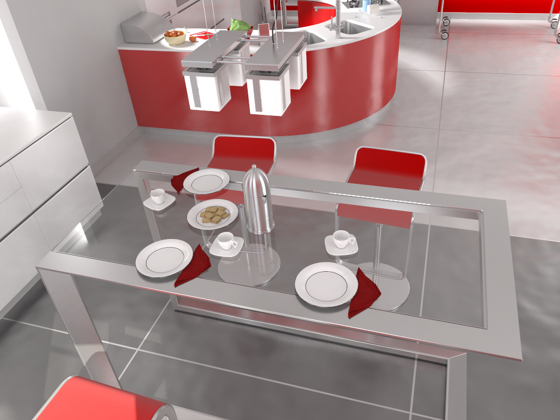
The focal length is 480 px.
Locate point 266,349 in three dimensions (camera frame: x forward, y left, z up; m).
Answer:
(2.68, 0.08, -0.77)

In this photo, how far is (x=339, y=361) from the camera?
102 inches

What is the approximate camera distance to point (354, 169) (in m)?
2.73

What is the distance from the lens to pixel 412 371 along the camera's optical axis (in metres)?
2.51

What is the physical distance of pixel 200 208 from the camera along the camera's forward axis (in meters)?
2.06

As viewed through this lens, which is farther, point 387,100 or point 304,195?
point 387,100

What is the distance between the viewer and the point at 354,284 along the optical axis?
164cm

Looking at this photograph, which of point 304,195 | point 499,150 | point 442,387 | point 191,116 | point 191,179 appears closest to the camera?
point 304,195

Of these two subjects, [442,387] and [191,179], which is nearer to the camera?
[191,179]

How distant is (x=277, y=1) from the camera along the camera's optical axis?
4.64 feet

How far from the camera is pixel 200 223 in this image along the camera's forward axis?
1.99 metres

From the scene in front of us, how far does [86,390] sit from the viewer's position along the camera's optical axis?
5.55 ft

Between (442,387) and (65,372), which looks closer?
(442,387)

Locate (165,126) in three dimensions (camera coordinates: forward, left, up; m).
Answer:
(4.77, 1.13, 0.83)

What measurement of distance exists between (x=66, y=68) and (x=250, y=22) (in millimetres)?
4129

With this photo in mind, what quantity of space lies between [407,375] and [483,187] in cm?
190

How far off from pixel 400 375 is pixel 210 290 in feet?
4.32

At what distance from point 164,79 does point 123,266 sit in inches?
120

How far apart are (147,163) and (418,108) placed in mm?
3396

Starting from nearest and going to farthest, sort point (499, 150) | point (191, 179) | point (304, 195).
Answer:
point (304, 195) < point (191, 179) < point (499, 150)

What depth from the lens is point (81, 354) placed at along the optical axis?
2.16m

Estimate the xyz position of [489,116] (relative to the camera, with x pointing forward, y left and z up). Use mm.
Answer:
(4727, -2044, 909)

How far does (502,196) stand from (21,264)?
3.39 meters
